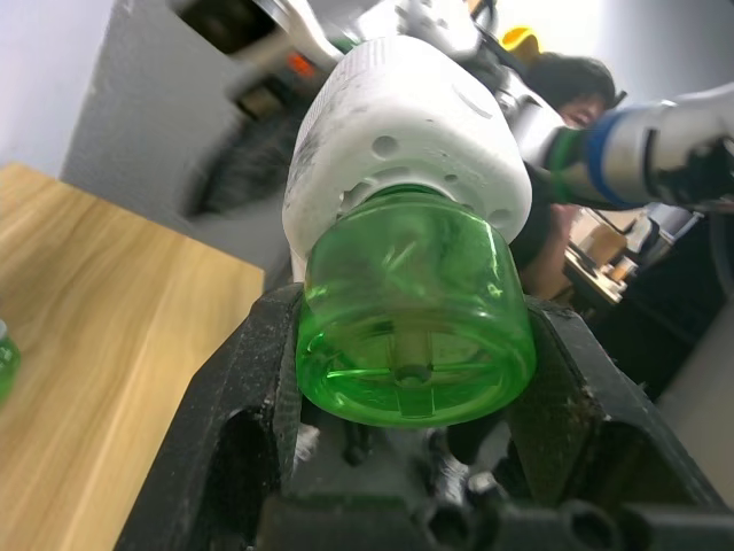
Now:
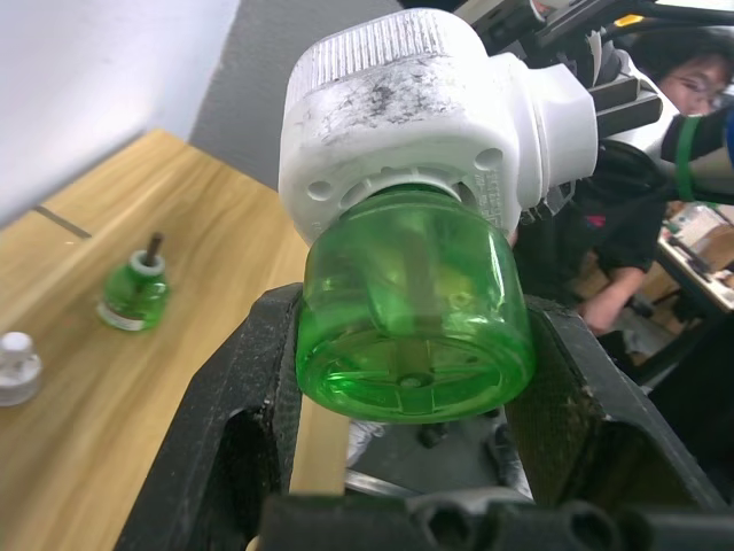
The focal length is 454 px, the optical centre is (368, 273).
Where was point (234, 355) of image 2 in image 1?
on the gripper
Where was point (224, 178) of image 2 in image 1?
[98, 215]
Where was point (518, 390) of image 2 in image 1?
on the gripper
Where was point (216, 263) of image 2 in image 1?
[86, 313]
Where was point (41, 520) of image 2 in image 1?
out of view
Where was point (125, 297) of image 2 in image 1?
out of view
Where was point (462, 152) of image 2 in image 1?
moved
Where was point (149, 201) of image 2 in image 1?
[1, 249]
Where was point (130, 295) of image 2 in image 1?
out of view
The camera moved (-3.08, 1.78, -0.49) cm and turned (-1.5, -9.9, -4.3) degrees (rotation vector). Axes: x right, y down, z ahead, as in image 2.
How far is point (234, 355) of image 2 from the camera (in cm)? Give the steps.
Same point in image 1: it moves with the camera, so can't triangulate
Depth by eye ≈ 7.0 cm
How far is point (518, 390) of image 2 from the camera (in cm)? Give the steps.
Same point in image 1: it moves with the camera, so can't triangulate
Depth by eye ≈ 8.0 cm
